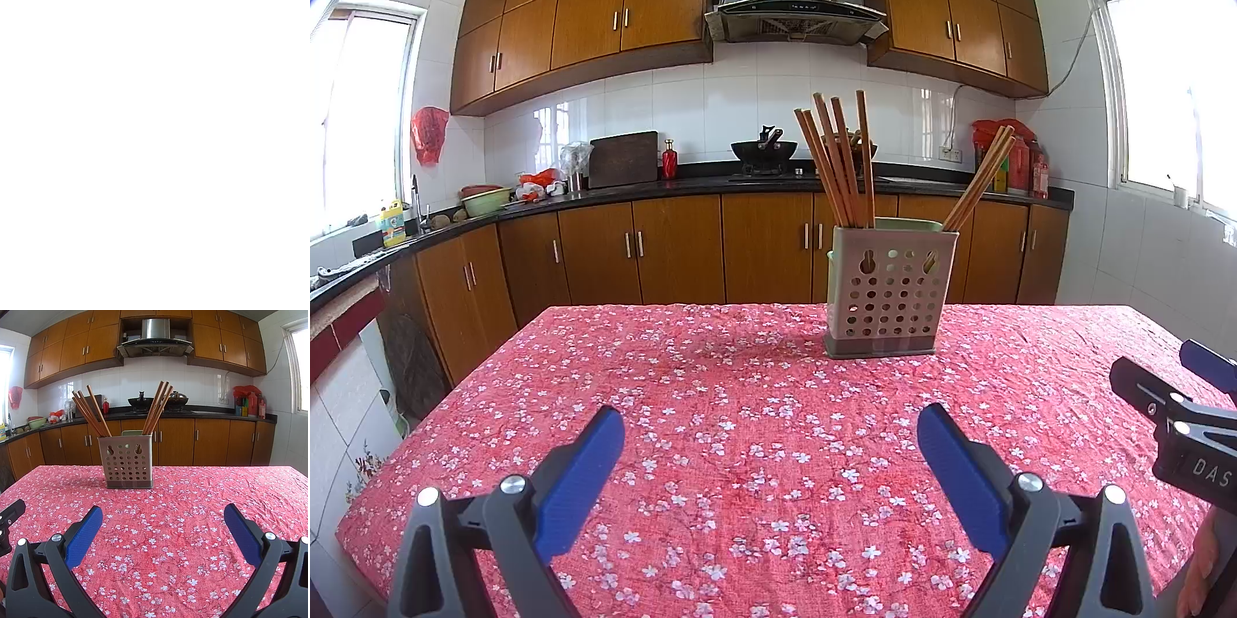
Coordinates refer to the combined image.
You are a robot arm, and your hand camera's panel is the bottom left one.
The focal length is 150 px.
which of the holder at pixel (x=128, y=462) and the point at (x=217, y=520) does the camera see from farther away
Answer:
holder at pixel (x=128, y=462)
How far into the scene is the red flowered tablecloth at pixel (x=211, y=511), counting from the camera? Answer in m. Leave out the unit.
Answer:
0.29
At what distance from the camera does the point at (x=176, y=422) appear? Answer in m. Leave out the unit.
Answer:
1.44
